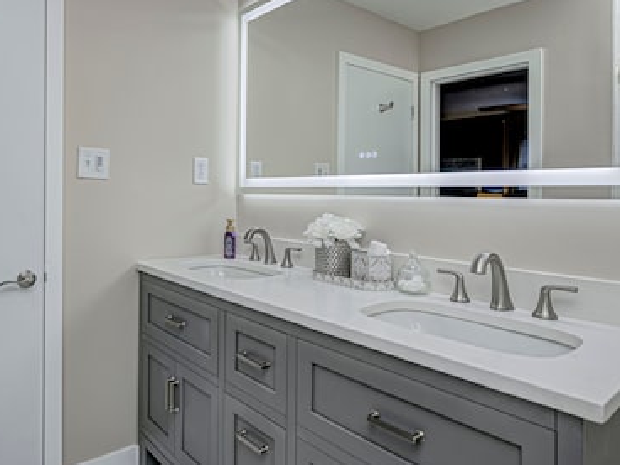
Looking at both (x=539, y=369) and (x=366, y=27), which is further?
(x=366, y=27)

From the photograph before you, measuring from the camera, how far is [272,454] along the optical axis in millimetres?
1385

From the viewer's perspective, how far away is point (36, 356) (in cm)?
164

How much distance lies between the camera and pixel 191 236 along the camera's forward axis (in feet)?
7.13

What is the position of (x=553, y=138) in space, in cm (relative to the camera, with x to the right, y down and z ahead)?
(67, -27, 144)

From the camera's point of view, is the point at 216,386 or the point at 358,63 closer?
the point at 216,386

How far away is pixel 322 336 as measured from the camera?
1.22 metres

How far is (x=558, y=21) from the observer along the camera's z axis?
1.41 metres

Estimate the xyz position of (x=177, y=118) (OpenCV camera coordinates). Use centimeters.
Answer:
(-63, -54, 206)

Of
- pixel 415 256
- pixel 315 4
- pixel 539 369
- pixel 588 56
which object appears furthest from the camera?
pixel 315 4

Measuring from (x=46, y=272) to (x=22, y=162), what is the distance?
44 cm

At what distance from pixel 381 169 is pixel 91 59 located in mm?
1261

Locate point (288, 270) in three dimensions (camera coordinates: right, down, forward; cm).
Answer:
(-11, 16, 201)

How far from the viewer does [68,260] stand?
172 cm

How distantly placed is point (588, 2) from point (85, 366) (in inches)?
82.4

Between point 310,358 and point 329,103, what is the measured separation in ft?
3.94

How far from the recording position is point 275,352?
4.44ft

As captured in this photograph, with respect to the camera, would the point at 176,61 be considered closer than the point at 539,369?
No

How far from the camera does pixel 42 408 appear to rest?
1673mm

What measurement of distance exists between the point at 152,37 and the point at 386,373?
5.53 feet

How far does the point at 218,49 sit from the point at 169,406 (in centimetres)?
168

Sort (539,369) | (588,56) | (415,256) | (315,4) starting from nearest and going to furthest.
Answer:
(539,369), (588,56), (415,256), (315,4)

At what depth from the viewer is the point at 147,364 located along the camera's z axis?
76.2 inches
